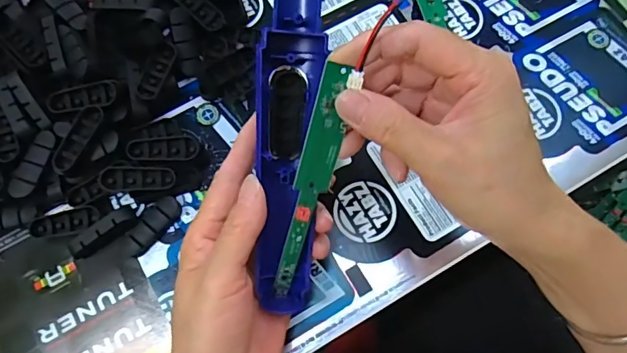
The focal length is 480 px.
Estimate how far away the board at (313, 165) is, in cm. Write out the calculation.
Edges: (343, 64), (282, 297)
Real size ~ 12.8 cm
Size in pixels = sqrt((343 - 282)**2 + (297 - 64)**2) = 241 px
Depth = focal length * real size / size in pixels = 480 * 12.8 / 241 = 25.5 cm
